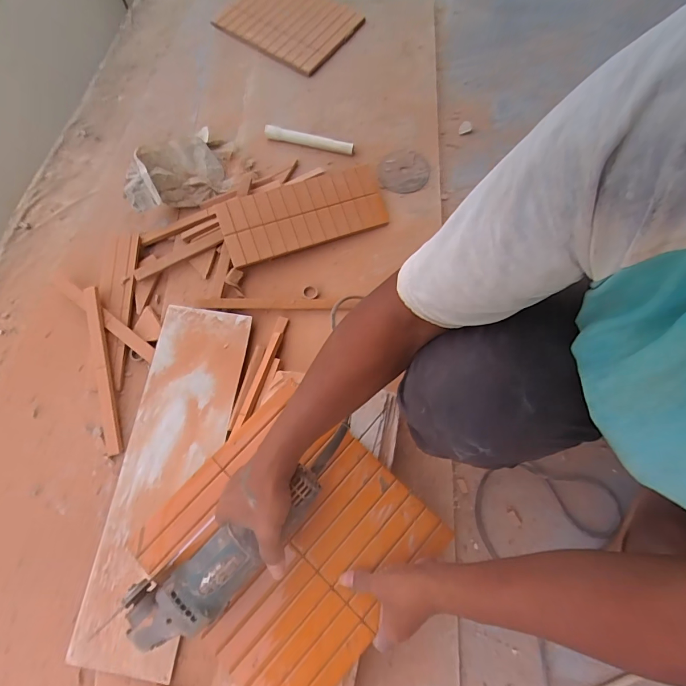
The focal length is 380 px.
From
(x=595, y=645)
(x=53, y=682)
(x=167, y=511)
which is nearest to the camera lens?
(x=595, y=645)

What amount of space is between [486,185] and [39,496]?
786mm

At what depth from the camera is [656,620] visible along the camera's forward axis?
280 millimetres

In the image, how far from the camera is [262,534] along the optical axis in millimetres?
395

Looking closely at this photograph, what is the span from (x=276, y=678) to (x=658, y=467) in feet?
1.507

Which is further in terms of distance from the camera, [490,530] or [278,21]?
[278,21]

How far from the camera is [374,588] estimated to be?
1.423 ft

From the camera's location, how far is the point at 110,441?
25.10 inches

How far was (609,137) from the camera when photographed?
0.555 feet

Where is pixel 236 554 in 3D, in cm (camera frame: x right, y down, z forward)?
(-11.5, 22.7, 41.2)

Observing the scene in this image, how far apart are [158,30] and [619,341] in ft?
3.697

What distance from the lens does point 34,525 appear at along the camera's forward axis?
0.613 m

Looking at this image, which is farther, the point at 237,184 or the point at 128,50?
the point at 128,50

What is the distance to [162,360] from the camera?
0.652 m

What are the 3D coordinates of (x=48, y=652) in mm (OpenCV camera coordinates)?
(-437, 458, 567)

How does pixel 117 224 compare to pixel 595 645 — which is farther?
pixel 117 224

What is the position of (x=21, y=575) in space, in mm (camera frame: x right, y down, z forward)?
(-497, 361, 593)

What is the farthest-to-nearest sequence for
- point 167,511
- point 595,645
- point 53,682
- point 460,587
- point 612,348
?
point 53,682 > point 167,511 > point 460,587 > point 595,645 > point 612,348

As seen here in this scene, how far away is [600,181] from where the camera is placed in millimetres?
179

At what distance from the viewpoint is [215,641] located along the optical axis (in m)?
0.458

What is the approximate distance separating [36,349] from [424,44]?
0.992 metres

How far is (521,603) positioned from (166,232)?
2.525ft

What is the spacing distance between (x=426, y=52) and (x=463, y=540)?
0.955 meters
